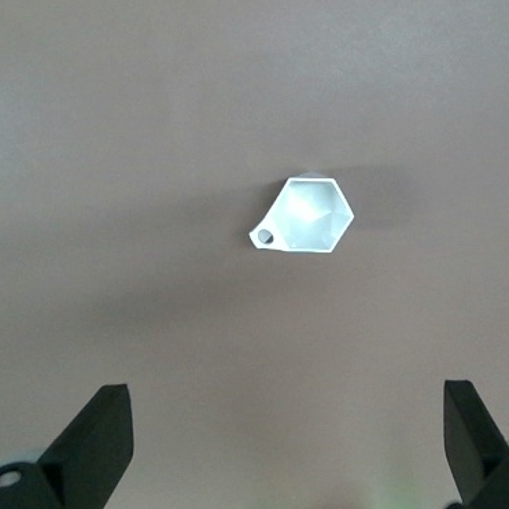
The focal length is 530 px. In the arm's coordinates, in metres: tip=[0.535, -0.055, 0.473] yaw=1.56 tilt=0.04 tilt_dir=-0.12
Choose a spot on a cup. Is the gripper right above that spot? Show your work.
Cup: pixel (308, 217)
Going straight down, the gripper lands at: (311, 190)
Offset right in the picture ≈ -0.005 m
Offset up in the picture ≈ -0.027 m
Picture right, in the arm's axes = (cos(yaw), sin(yaw)) = (cos(1.56), sin(1.56)) = (0.011, 1.000)
Picture up, in the arm's axes = (-sin(yaw), cos(yaw)) = (-1.000, 0.011)
Move = offset right × picture right + offset up × picture up = -0.005 × (0.011, 1.000) + (-0.027) × (-1.000, 0.011) = (0.027, -0.005) m
Target = tip + move = (0.535, -0.055) + (0.027, -0.005) = (0.562, -0.060) m
Distance to move = √(0.027² + (-0.005)²) = 0.027 m
Lined up (within 0.02 m)? 0.027 ≥ 0.02, so no
